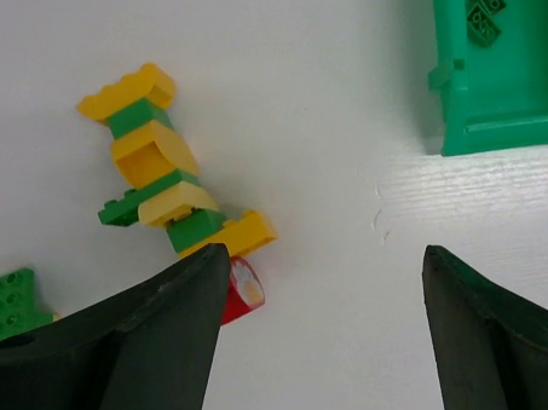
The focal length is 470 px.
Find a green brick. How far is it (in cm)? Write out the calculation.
Pixel: (140, 110)
Edges: (107, 122), (165, 111)
Apparent size = sqrt((165 - 107)^2 + (122 - 111)^2) = 59 px
True size: about 3.9 cm
Depth = focal length * true size / apparent size = 470 * 3.9 / 59 = 31.1 cm
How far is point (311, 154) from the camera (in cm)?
36.5
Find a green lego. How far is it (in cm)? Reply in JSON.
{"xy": [15, 315], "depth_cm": 33.4}
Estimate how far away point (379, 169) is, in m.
0.37
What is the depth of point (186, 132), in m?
0.36
